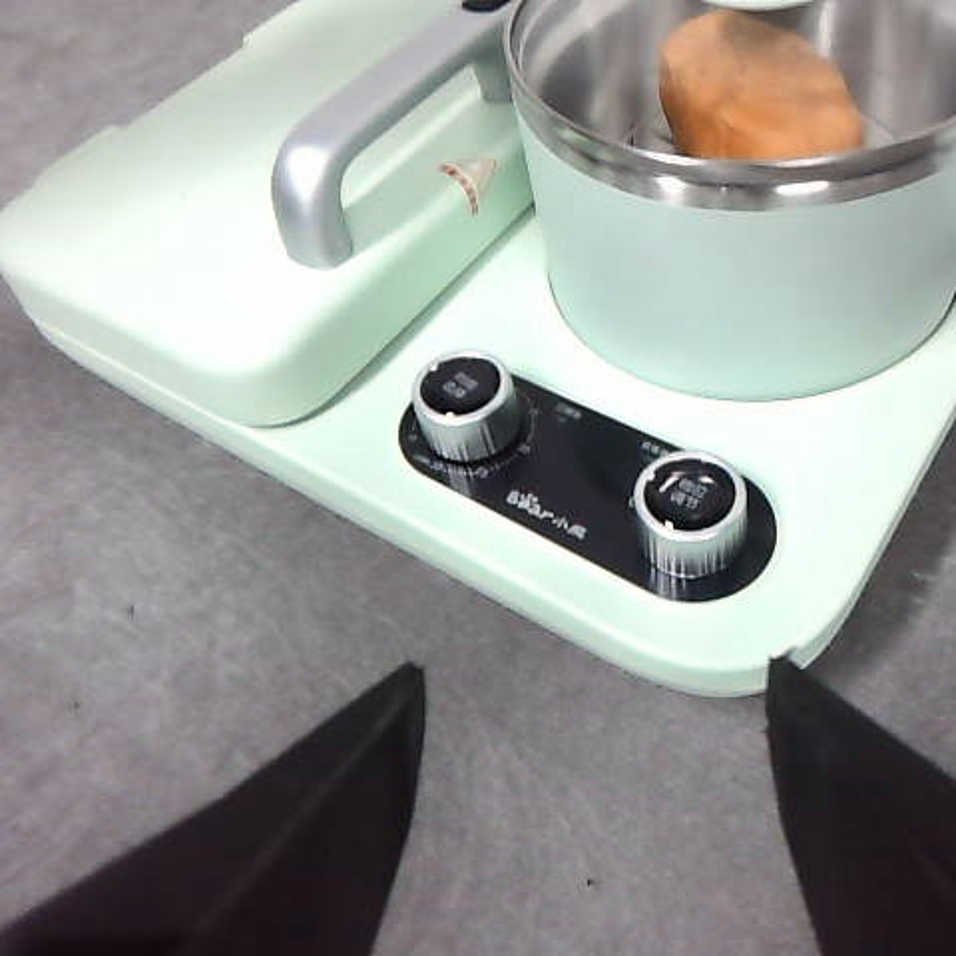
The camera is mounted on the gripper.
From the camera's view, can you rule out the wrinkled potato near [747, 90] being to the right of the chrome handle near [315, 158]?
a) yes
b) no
b
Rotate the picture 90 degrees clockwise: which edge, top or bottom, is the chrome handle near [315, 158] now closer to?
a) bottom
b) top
b
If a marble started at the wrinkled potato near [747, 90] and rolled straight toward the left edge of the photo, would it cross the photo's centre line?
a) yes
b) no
a
